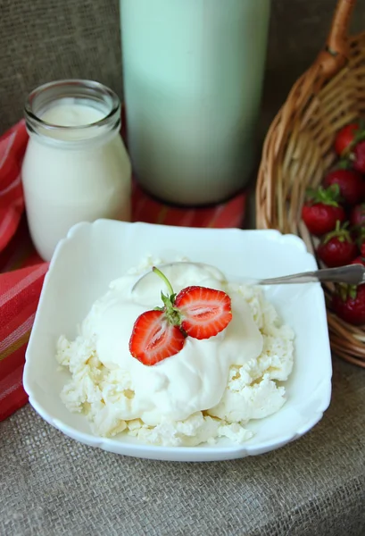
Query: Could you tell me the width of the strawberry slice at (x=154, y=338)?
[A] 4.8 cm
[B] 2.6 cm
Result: [B]
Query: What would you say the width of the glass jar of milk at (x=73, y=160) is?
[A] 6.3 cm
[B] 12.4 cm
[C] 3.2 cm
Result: [A]
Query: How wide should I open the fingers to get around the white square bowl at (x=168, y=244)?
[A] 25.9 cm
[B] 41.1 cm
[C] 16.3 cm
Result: [C]
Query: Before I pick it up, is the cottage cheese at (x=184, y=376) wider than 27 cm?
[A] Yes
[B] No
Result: [B]
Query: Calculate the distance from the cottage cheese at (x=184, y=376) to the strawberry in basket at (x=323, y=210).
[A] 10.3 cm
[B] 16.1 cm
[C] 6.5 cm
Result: [B]
